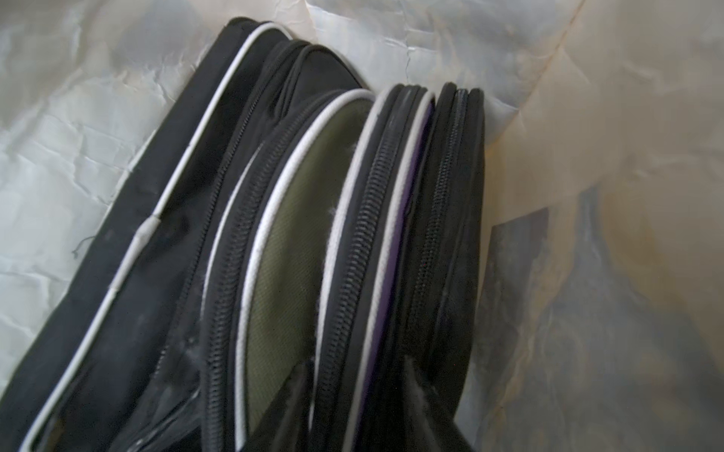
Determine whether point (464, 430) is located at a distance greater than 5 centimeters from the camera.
Yep

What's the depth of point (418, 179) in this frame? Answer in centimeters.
I'd estimate 9.5 centimeters.

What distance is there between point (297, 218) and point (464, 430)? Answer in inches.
Somewhere around 5.2 inches.

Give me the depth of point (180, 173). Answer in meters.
Around 0.124 meters.

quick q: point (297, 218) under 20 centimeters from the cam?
Yep

